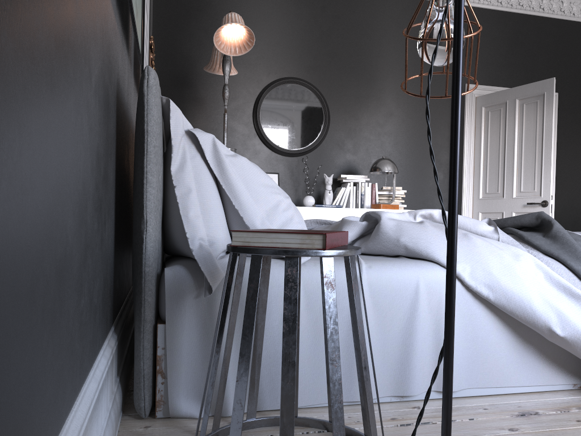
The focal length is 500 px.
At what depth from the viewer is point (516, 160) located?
595cm

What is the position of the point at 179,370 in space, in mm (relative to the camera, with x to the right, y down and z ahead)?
(-411, 527, 1865)

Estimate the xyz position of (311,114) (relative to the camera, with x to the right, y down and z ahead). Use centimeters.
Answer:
(24, -134, 592)

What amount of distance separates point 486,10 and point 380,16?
1479 millimetres

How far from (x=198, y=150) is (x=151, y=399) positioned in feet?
3.20

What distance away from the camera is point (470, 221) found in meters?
2.46

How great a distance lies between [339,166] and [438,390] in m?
4.19

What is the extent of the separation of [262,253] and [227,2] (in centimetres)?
512

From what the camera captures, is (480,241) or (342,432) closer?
(342,432)

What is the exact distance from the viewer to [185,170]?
1.97m

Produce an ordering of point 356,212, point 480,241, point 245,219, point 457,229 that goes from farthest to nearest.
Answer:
point 356,212
point 480,241
point 245,219
point 457,229

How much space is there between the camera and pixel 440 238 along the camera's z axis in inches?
88.6

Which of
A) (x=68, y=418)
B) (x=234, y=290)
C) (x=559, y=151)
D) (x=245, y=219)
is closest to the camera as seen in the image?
(x=68, y=418)

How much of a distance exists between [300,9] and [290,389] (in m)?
5.49

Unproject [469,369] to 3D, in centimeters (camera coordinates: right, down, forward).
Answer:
(77, 61, 216)

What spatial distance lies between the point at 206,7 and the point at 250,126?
4.57ft

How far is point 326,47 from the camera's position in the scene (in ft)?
19.6

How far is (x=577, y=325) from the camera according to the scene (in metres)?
2.02

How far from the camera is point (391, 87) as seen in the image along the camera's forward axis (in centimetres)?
619

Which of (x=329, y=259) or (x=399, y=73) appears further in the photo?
(x=399, y=73)

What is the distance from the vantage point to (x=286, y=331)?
1.30 meters

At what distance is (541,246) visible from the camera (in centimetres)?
233

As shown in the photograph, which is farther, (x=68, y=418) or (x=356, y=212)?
(x=356, y=212)
